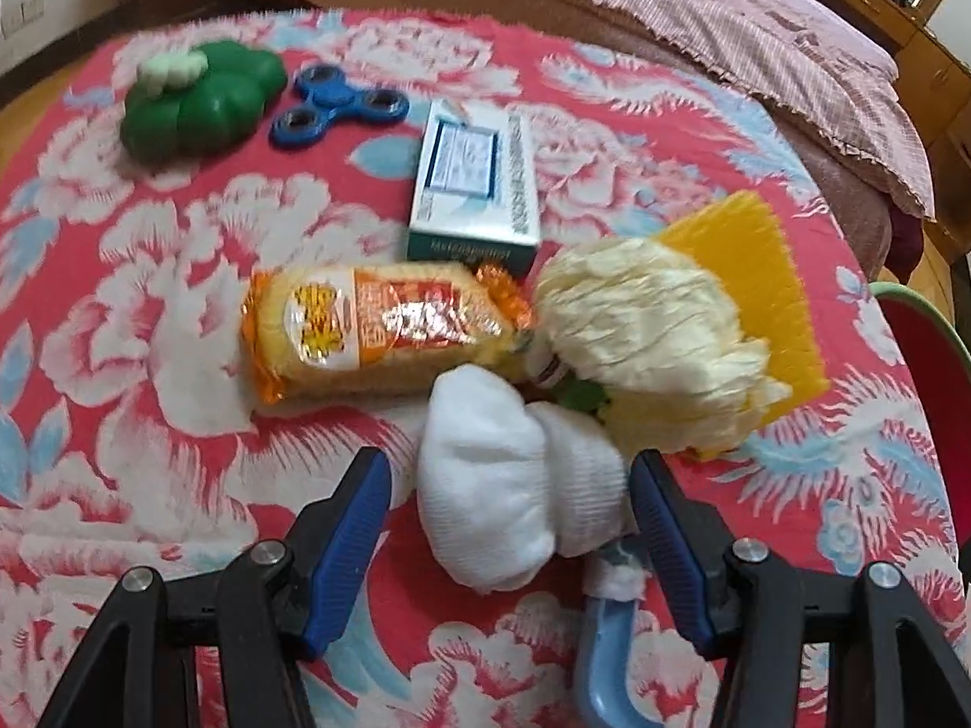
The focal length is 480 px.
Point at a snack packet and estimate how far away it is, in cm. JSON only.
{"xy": [373, 331], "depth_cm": 13.9}
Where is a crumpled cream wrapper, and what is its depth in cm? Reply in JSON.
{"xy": [647, 324], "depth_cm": 11.2}
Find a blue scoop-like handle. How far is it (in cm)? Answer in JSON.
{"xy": [608, 677], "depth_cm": 11.2}
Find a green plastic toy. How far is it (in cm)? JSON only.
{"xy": [201, 96], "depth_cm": 17.0}
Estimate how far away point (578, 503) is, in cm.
11.4
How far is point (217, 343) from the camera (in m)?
0.15
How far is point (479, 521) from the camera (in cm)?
10.9
